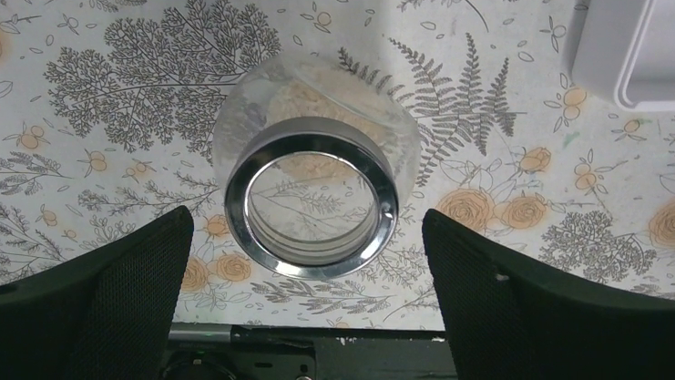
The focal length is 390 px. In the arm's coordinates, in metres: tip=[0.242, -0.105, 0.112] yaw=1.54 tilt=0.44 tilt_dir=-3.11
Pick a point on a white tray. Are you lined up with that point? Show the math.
White tray: pixel (646, 11)
Spot straight below the gripper: (316, 123)
Error right in the image ≈ 0.148 m
Error up in the image ≈ 0.070 m
Image right, in the arm's axes = (cos(yaw), sin(yaw)) = (cos(1.54), sin(1.54)) = (0.031, 1.000)
Image up, in the arm's axes = (-sin(yaw), cos(yaw)) = (-1.000, 0.031)
Move = error right × image right + error up × image up = 0.148 × (0.031, 1.000) + 0.070 × (-1.000, 0.031) = (-0.065, 0.150) m
New position = tip + move = (0.242, -0.105) + (-0.065, 0.150) = (0.177, 0.045) m
Length of the move = √((-0.065)² + 0.150²) = 0.163 m
Lined up (within 0.02 m)? 0.163 ≥ 0.02, so no
